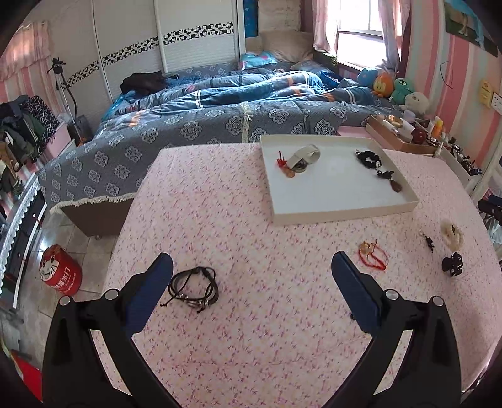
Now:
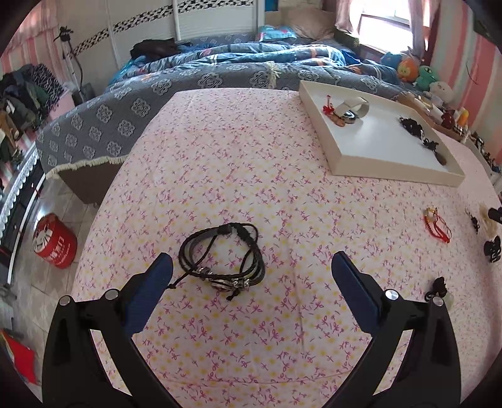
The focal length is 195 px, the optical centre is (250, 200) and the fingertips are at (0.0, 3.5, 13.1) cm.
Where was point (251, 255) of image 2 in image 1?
[210, 287]
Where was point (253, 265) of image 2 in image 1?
[211, 292]
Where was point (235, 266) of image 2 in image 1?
[202, 293]
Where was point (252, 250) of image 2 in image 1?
[211, 284]
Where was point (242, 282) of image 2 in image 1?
[204, 302]
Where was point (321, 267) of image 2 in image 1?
[257, 293]
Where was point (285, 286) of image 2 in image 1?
[232, 305]
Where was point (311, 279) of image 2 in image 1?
[249, 301]
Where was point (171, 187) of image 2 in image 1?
[161, 241]
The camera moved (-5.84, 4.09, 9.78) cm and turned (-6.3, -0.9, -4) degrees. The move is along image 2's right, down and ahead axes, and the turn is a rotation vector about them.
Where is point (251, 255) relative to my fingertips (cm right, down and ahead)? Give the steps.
Same point in image 1: (210, 287)
Lens distortion: too large to triangulate
Estimated depth ≈ 16.3 cm
Right of the camera ≈ 0.0 cm
Down from the camera ≈ 4.8 cm
Offset = (right, down, depth) - fingertips = (0.0, 4.8, 16.3) - (0.0, 3.5, 13.1) = (0.0, 1.3, 3.2) cm
Between the fingers? no
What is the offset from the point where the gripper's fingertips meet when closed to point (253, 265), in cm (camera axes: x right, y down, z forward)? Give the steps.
Same point in image 1: (211, 292)
Lens distortion: too large to triangulate
Estimated depth ≈ 14.2 cm
Right of the camera ≈ 0.3 cm
Down from the camera ≈ 5.0 cm
Offset = (right, down, depth) - fingertips = (0.3, 5.0, 14.2) - (0.0, 3.5, 13.1) = (0.3, 1.5, 1.1) cm
Between the fingers? maybe
